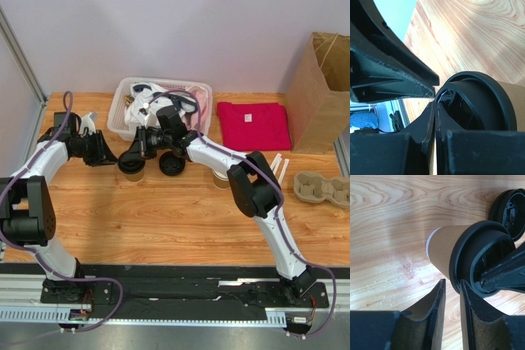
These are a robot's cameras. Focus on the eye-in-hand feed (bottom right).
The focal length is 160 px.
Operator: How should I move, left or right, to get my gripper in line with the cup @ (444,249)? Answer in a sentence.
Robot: I'd say left.
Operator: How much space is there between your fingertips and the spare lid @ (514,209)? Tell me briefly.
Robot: Something like 21.4 cm.
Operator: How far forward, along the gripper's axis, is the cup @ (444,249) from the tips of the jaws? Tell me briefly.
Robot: 4.6 cm more.
